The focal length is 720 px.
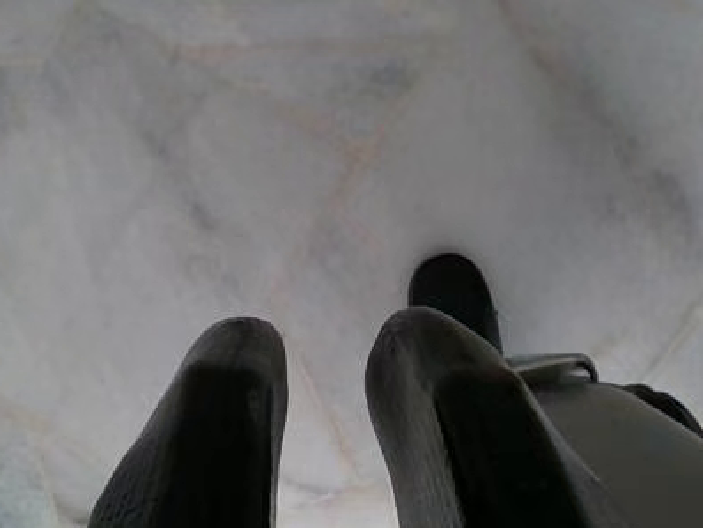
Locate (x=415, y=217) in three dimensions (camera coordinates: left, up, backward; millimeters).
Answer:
(-57, 42, -664)

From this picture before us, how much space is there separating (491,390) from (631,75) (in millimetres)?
646

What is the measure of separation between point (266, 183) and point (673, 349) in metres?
0.392

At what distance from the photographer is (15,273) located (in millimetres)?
707

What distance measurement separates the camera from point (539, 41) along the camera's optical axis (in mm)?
657

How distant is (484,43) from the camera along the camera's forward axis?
0.660 meters

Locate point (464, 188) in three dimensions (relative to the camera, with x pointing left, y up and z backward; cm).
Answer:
(-10.0, 6.7, -66.1)

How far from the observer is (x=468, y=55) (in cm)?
66.1

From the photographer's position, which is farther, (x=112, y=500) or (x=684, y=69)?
(x=684, y=69)

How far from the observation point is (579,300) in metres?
0.657

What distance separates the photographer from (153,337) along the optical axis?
0.690 metres

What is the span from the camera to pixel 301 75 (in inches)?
26.46

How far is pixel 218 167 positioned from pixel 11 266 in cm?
24.4

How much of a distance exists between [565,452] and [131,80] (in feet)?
2.269

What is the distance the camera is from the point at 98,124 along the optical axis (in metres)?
0.694

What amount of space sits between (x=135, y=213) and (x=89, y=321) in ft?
0.393

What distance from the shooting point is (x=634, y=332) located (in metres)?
0.655

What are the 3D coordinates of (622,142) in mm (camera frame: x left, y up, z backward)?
(-234, 105, -655)

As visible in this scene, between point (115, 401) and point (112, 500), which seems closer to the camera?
point (112, 500)

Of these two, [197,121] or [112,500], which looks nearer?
[112,500]

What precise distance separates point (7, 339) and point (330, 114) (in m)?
0.401
